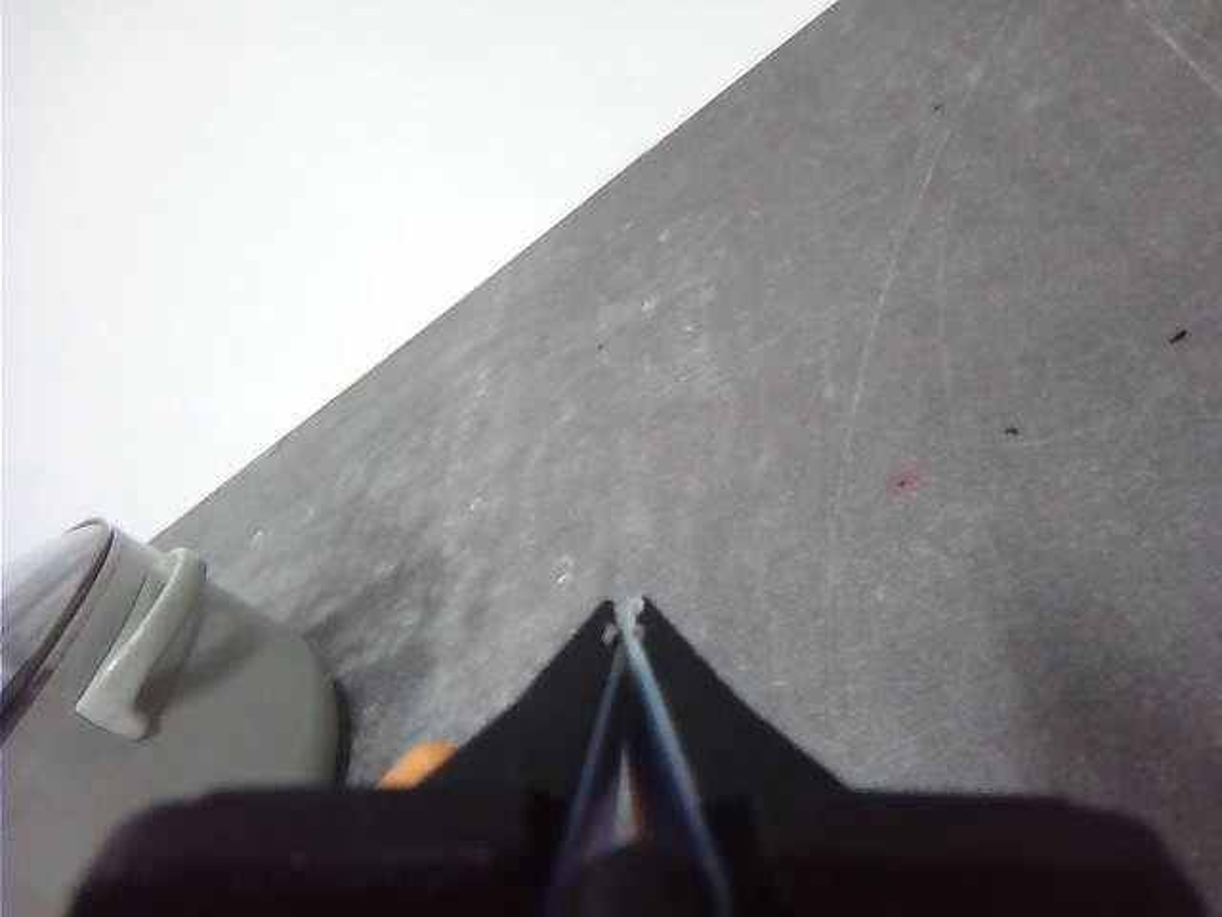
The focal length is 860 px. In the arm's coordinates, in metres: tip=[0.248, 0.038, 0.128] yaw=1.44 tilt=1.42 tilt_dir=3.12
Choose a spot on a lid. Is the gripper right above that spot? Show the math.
Lid: pixel (48, 581)
Where the gripper would land: below the image
Error right in the image ≈ -0.328 m
Error up in the image ≈ 0.220 m
Image right, in the arm's axes = (cos(yaw), sin(yaw)) = (cos(1.44), sin(1.44)) = (0.130, 0.991)
Image up, in the arm's axes = (-sin(yaw), cos(yaw)) = (-0.991, 0.130)
Move = error right × image right + error up × image up = -0.328 × (0.130, 0.991) + 0.220 × (-0.991, 0.130) = (-0.261, -0.296) m
Target = tip + move = (0.248, 0.038) + (-0.261, -0.296) = (-0.013, -0.258) m
Distance to move = √((-0.261)² + (-0.296)²) = 0.395 m
Lined up (within 0.02 m)? 0.395 ≥ 0.02, so no
